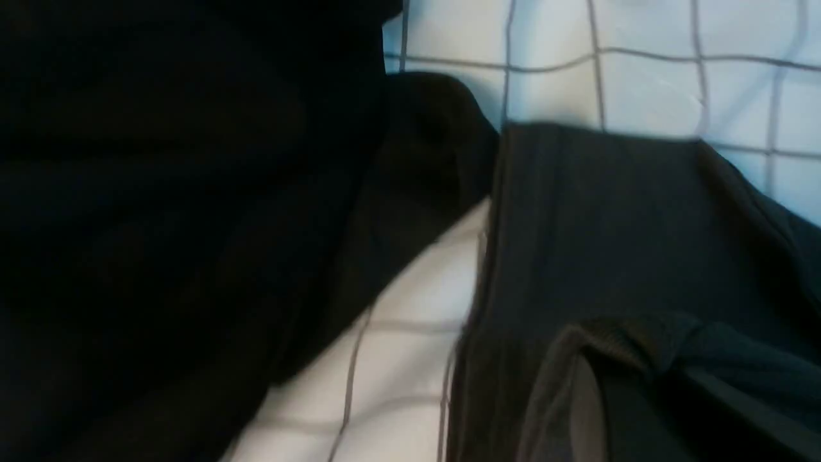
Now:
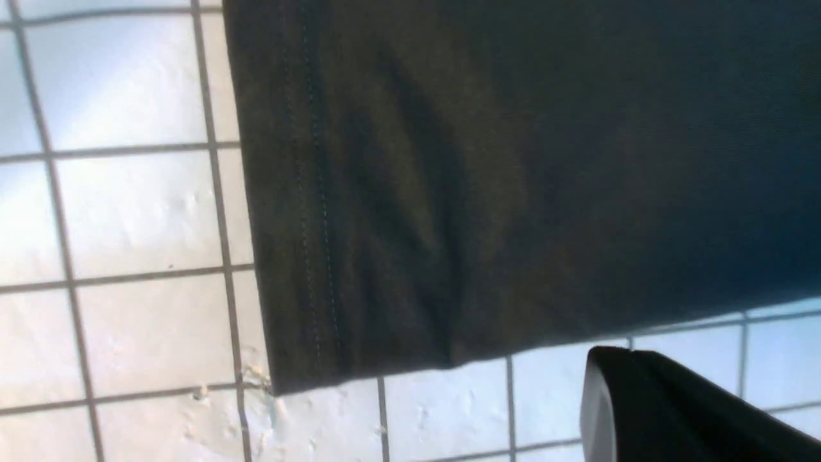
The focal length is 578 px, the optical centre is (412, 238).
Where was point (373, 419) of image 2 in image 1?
out of view
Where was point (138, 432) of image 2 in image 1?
out of view
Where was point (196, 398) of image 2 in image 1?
out of view
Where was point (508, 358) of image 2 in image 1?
out of view
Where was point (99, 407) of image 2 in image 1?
out of view
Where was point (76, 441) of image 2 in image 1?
out of view
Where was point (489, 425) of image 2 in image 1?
out of view
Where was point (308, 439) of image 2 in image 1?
out of view
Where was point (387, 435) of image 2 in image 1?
out of view
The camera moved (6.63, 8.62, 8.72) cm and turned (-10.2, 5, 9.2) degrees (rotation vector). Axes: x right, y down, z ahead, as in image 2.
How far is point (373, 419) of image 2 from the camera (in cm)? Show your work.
Match in image 1: out of view, so can't triangulate
Estimated depth ≈ 20.8 cm
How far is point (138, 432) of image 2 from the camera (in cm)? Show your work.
Match in image 1: out of view, so can't triangulate
Estimated depth ≈ 19.5 cm
